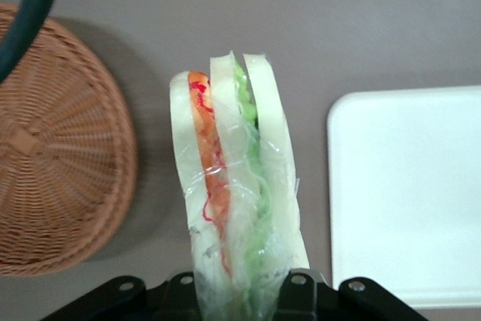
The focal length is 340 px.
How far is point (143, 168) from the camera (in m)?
0.405
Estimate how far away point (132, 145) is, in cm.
34.3
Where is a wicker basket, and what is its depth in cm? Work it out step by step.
Position in the image: (67, 143)
Edges: (66, 30), (66, 267)
Size in the image = 267 - 30 = 237 px
True size ≈ 25.1 cm
Distance = focal length * true size / size in the image = 340 * 25.1 / 237 = 36.0 cm
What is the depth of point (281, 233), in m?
0.121
